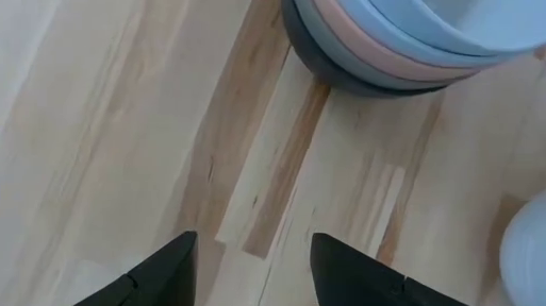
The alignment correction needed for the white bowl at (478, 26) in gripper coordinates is 102 millimeters to the right and 72 millimeters up.
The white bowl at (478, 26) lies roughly 145 millimeters from the fingertips.
